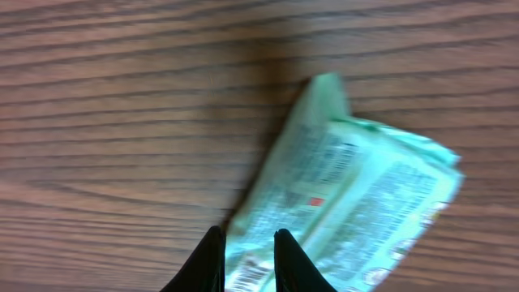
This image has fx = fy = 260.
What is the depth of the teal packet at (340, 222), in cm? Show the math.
Physical size ≈ 6.8 cm
Edge pixels: (262, 171), (399, 261)
Size in the image = √((399 - 262)² + (261 - 171)²) = 164 px
Depth = focal length · physical size / size in the image = 260 · 6.8 / 164 = 10.8 cm
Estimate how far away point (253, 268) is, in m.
0.126
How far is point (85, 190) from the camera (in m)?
0.139
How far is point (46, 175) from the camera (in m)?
0.137
